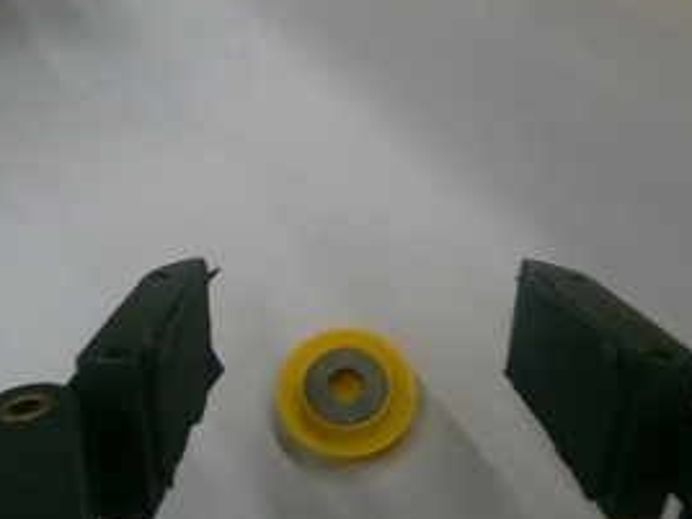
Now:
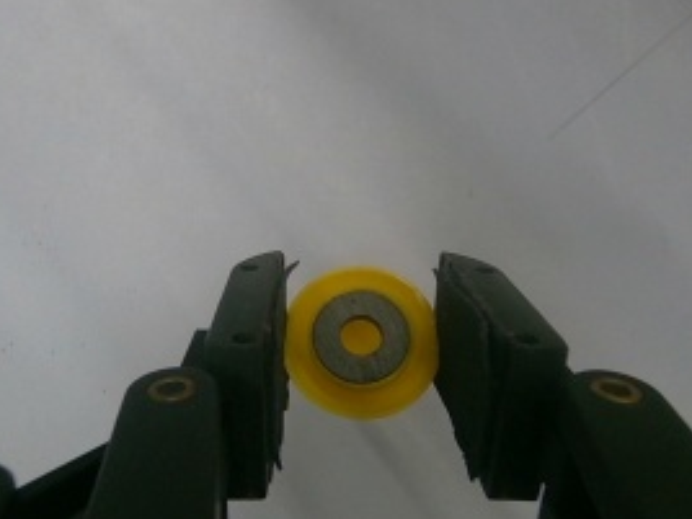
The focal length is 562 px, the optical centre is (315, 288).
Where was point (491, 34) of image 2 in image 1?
out of view
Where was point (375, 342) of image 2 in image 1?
moved
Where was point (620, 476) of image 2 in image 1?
on the gripper
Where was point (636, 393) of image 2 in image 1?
on the gripper
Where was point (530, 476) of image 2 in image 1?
on the gripper
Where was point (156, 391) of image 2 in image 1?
on the gripper
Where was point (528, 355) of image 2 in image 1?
on the gripper
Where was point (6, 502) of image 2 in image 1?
on the gripper
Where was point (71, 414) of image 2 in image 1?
out of view
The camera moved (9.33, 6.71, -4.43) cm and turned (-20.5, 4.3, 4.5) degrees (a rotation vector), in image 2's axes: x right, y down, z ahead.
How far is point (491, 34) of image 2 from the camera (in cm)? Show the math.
Match in image 1: out of view, so can't triangulate
Depth by eye ≈ 16.4 cm
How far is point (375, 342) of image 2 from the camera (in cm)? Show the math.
Match in image 1: it moved, so can't triangulate
Depth by eye ≈ 9.5 cm
